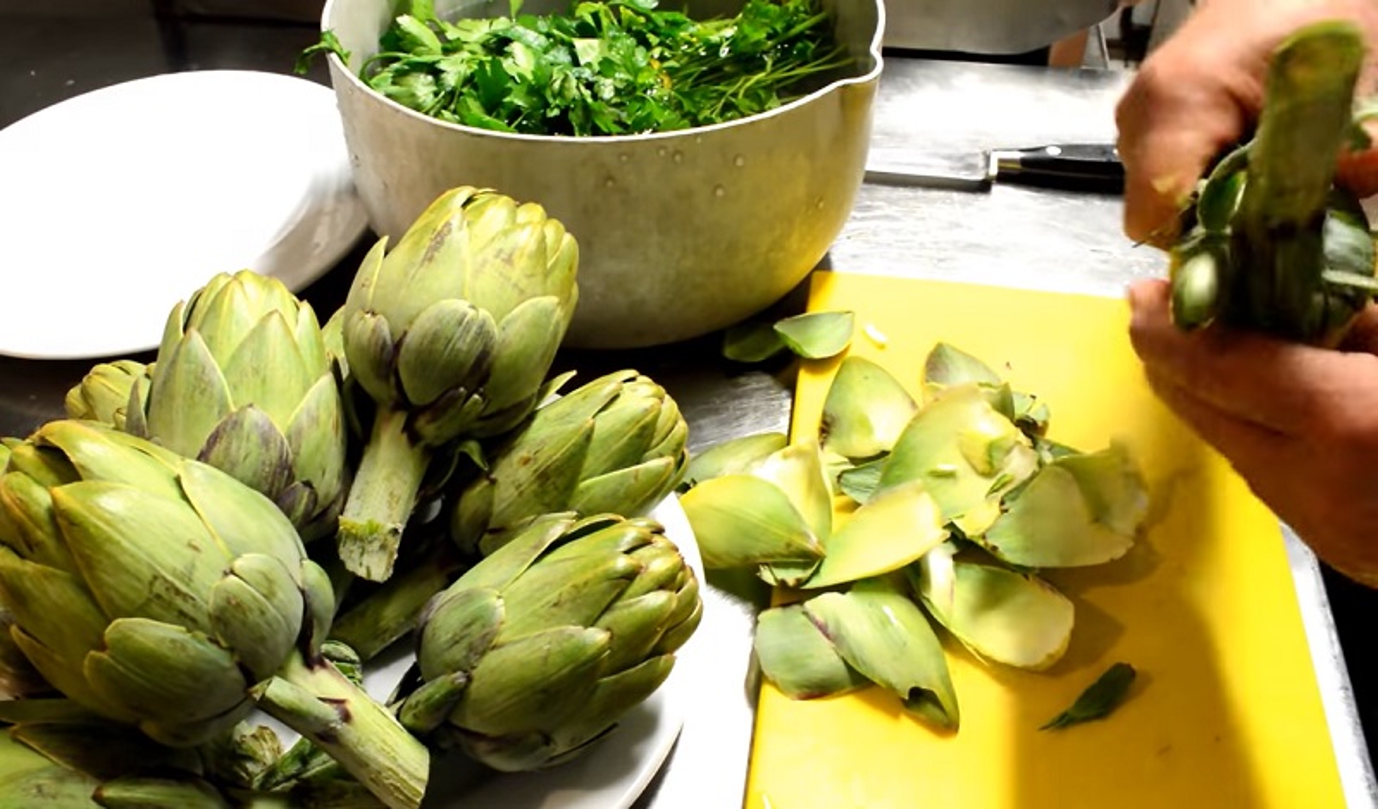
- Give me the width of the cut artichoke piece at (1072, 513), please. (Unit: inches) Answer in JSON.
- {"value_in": 1.8}
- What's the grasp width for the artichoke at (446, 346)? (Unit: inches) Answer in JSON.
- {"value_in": 3.0}
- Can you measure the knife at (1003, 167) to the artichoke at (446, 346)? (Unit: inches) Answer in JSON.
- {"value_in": 17.5}
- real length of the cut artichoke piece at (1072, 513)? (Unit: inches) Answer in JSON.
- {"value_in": 2.7}
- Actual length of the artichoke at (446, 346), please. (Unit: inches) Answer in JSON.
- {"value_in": 5.5}
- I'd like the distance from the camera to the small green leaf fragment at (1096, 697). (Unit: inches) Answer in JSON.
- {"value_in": 27.5}
